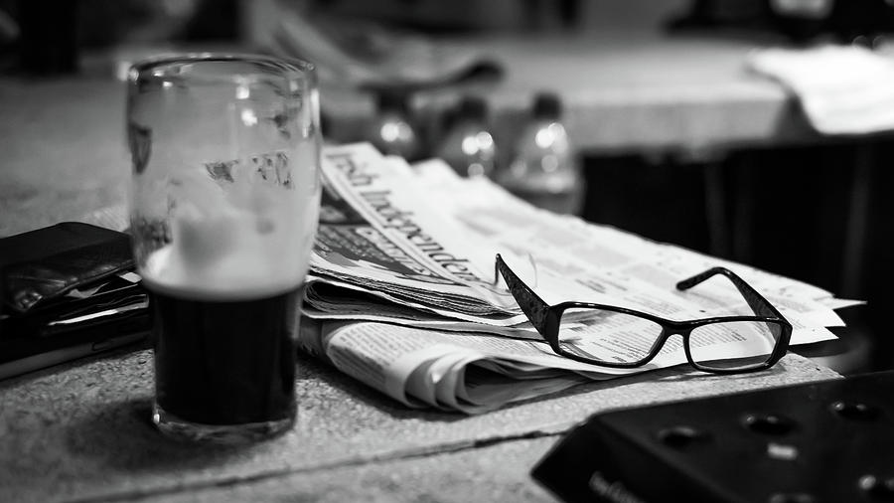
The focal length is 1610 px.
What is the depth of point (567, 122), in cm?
164.5
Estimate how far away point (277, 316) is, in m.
0.688
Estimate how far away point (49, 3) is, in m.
1.766
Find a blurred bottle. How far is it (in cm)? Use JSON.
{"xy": [544, 161], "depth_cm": 161.5}
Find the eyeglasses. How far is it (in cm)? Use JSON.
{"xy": [653, 330], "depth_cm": 82.9}
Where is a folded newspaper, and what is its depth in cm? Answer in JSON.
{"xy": [454, 295], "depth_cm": 82.4}
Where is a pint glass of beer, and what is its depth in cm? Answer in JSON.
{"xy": [224, 236], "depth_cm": 67.7}
